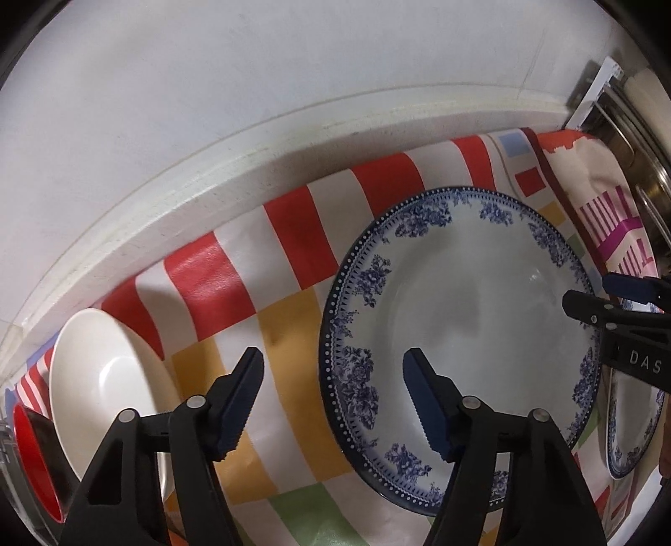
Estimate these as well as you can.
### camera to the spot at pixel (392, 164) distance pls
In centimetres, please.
15.2 cm.

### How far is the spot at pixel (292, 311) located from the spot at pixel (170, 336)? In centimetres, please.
8.6 cm.

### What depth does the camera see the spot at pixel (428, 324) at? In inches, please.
5.6 in.

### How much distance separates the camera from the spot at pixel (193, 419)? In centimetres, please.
6.5 cm.

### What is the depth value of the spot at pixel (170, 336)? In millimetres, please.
146 mm.

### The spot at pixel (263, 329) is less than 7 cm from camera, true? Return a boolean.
False

